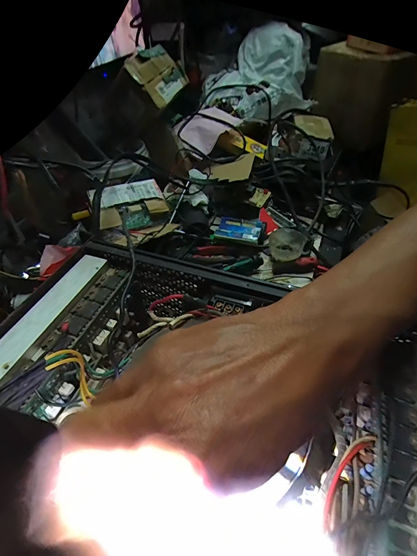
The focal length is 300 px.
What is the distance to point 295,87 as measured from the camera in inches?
29.98

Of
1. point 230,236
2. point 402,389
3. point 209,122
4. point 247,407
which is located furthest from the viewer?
point 209,122

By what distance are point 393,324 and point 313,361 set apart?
5.8cm

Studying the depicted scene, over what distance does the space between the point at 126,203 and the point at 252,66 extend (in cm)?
50.7

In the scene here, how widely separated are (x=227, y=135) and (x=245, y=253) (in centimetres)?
28.7

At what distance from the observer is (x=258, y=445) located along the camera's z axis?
0.421ft

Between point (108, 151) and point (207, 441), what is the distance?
1.875ft

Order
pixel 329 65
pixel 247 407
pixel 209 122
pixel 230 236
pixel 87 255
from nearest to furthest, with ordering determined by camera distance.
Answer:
pixel 247 407 → pixel 87 255 → pixel 230 236 → pixel 209 122 → pixel 329 65

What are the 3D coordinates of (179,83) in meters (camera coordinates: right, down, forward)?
(-0.060, -0.404, 0.623)

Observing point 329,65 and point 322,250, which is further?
point 329,65

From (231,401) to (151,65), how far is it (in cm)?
66.1

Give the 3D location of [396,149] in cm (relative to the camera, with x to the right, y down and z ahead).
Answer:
(45.8, -31.2, 73.1)

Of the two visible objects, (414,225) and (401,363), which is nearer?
(414,225)

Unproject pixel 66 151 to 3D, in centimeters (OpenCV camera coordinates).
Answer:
(-27.5, -24.4, 58.1)

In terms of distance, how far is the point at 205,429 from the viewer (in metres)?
0.123

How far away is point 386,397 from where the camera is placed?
0.262m

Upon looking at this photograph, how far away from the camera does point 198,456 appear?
11.6cm

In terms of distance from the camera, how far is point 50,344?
11.69 inches

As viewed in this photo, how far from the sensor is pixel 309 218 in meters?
0.645

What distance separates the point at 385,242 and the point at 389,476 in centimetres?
17.3

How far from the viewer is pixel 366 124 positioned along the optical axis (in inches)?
27.76

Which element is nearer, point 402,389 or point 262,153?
point 402,389

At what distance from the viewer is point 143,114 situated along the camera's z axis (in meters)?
0.594
